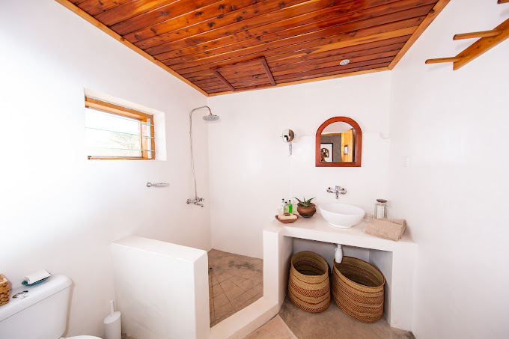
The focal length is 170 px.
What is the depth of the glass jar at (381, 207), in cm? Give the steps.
Endpoints: (380, 198), (380, 219)
Real size ≈ 20.7 cm
Size in pixels = 219 - 198 = 21 px
Depth = focal length × real size / size in pixels = 170 × 20.7 / 21 = 167.6 cm
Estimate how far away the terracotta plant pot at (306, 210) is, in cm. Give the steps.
Endpoints: (297, 210), (316, 210)
Real size ≈ 21.0 cm
Size in pixels = 316 - 297 = 19 px
Depth = focal length × real size / size in pixels = 170 × 21.0 / 19 = 187.9 cm
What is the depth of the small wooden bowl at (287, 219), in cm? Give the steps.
Endpoints: (275, 218), (299, 217)
Real size ≈ 24.4 cm
Size in pixels = √((299 - 275)² + (218 - 217)²) = 24 px
Depth = focal length × real size / size in pixels = 170 × 24.4 / 24 = 172.8 cm
